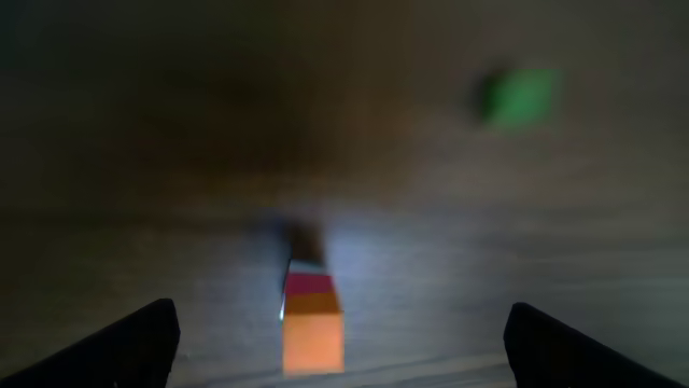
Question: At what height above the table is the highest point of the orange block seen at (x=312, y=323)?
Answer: 8.3 centimeters.

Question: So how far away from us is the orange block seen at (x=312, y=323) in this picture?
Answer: 14.8 centimeters.

